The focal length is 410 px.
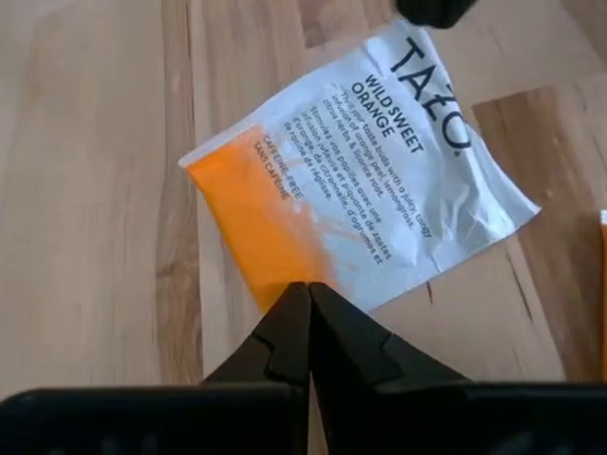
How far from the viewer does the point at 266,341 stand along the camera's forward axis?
71mm

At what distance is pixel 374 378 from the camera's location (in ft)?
0.196

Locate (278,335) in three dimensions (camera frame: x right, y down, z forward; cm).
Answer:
(-0.5, 1.9, 7.3)

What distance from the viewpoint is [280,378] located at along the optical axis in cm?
5.9

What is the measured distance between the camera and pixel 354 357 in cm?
6.6

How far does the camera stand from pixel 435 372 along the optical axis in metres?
0.062

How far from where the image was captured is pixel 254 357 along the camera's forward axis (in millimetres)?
65

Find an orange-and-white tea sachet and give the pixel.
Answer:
(354, 190)

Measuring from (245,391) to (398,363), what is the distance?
3.7cm

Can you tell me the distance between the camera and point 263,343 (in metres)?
0.070

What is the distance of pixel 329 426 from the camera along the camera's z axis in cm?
8.2

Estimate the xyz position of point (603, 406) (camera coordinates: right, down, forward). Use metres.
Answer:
(0.026, 0.015, 0.037)
